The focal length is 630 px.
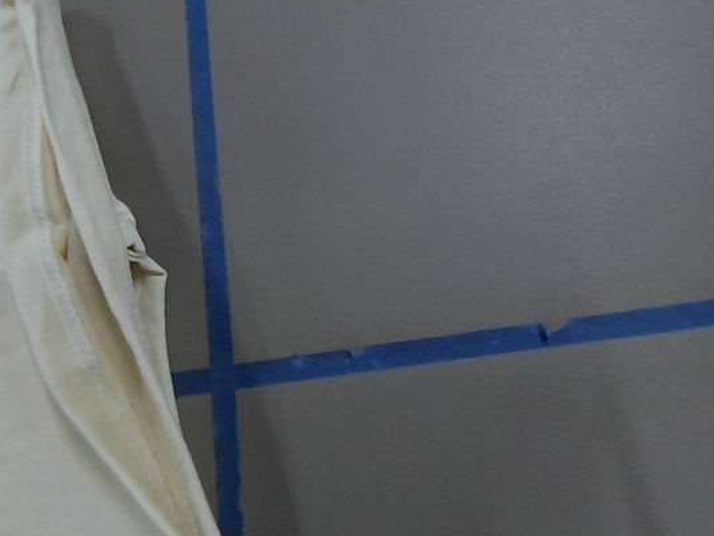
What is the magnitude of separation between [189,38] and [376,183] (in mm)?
115

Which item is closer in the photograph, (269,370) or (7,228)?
(269,370)

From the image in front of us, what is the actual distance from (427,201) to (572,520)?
134 millimetres

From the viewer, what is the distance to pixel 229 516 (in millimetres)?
239

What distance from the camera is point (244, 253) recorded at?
265 mm

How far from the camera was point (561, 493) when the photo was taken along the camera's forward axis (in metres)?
0.221

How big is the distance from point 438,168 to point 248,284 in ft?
0.305

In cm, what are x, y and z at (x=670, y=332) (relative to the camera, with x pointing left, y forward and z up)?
(-11.8, 23.0, -2.4)

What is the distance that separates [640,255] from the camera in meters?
0.239

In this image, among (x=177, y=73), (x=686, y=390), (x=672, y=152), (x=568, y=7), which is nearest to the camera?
(x=686, y=390)

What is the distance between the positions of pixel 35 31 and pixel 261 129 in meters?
0.111

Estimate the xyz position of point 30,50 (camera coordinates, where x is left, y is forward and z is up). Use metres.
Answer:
(0.145, 0.287, 0.096)

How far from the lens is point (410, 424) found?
9.30 inches

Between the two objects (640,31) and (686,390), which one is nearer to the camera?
(686,390)

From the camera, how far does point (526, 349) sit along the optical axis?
0.776 ft

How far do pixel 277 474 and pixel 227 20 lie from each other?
0.666 ft

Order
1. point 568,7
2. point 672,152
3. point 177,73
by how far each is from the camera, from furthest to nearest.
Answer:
point 177,73
point 568,7
point 672,152

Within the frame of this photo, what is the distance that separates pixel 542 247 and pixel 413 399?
0.079 m

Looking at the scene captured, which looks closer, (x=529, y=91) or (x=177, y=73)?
(x=529, y=91)

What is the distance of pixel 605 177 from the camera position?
0.249 meters

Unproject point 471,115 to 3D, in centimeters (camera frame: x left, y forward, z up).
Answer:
(-4.8, 26.4, 6.4)

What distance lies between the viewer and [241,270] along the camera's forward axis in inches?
10.38

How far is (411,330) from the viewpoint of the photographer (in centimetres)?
24.5
